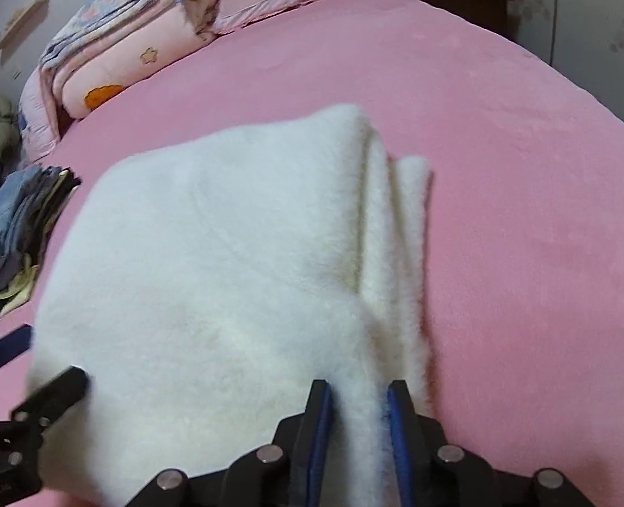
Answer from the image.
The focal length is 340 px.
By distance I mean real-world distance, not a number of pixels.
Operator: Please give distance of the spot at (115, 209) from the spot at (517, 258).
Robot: Straight line: 28.6 centimeters.
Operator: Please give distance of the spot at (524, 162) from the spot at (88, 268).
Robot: Straight line: 33.9 centimeters.
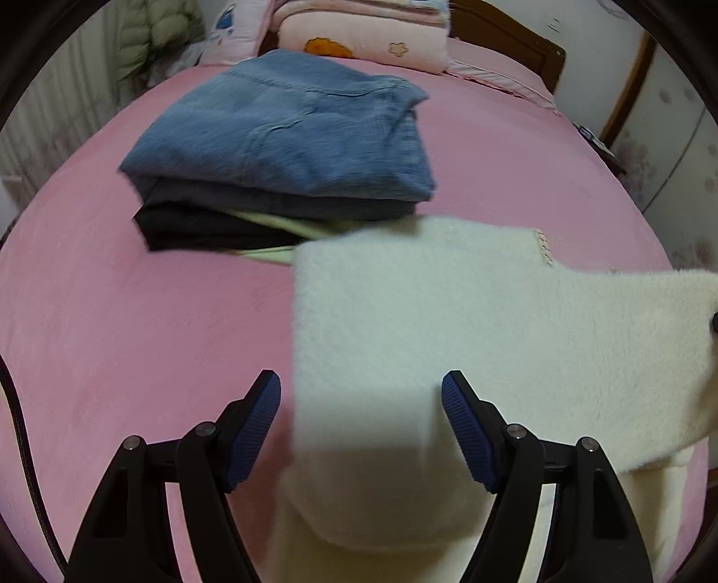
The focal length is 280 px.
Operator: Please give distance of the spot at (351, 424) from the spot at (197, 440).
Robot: Straight line: 9.8 centimeters.
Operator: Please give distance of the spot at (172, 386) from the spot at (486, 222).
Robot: Straight line: 29.6 centimeters.
